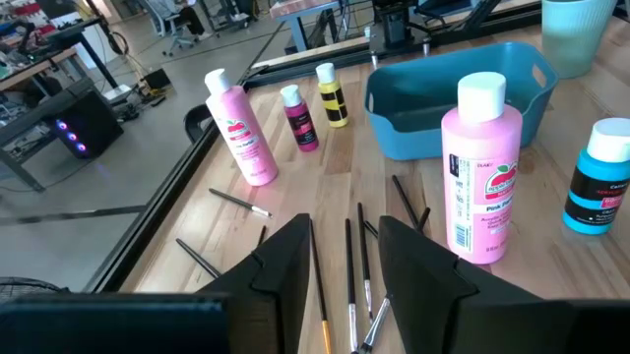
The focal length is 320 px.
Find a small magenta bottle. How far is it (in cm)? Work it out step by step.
Location: (296, 109)
Endpoints: (288, 85), (310, 151)
Size in the image = sqrt((310 - 288)**2 + (151 - 85)**2) = 70 px
Real size ~ 10.2 cm
Depth = focal length * real size / size in the image = 320 * 10.2 / 70 = 46.6 cm
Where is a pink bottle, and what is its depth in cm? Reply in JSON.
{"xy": [482, 124], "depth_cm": 20.5}
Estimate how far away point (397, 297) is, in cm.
8.7
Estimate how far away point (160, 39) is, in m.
5.38
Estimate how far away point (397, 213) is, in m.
0.35
